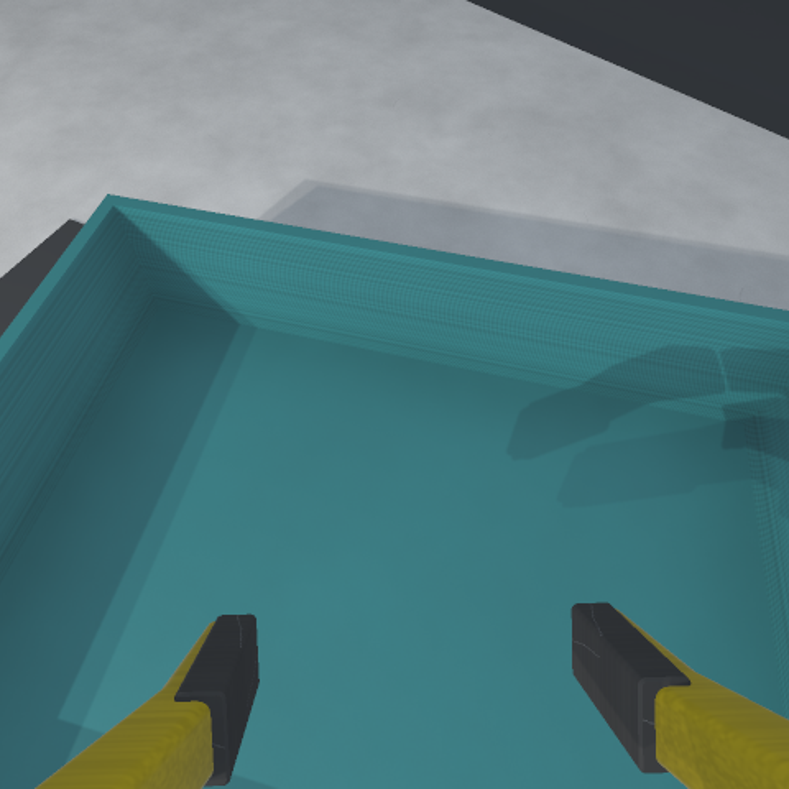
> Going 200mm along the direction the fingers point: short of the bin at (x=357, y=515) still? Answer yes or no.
No.
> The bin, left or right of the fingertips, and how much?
Left by 12mm.
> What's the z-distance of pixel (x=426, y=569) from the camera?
About 204mm.
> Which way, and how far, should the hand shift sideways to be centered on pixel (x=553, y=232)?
Right by 95mm.
